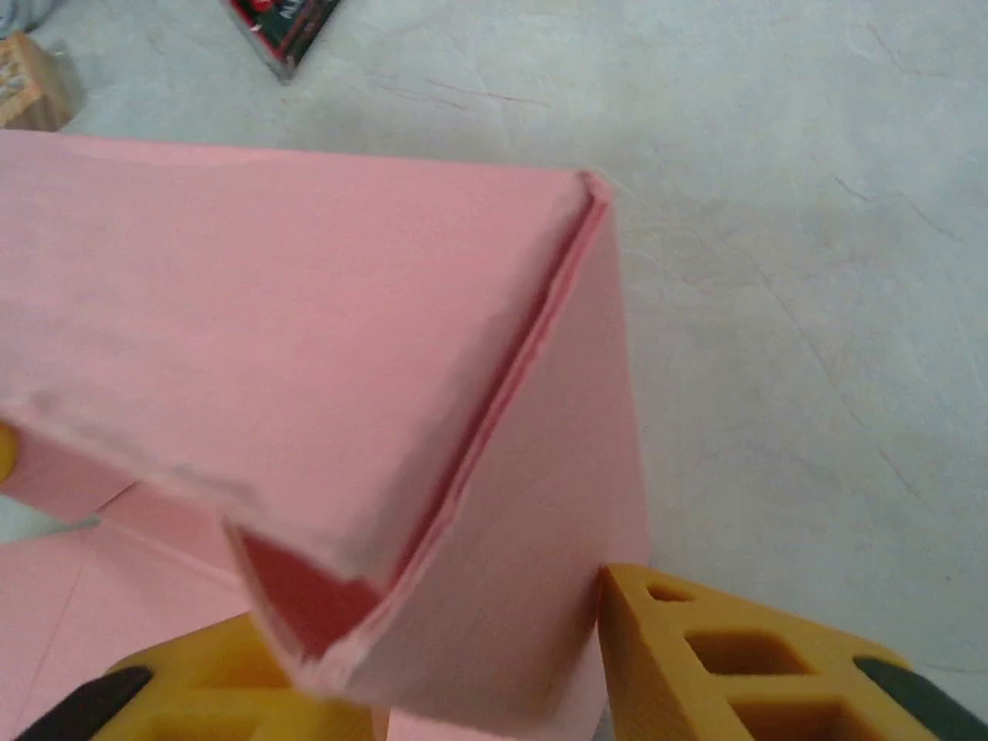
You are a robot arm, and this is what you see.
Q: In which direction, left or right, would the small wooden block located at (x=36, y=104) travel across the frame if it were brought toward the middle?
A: Right
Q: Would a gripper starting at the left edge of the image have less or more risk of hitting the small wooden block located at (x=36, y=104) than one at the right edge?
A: More
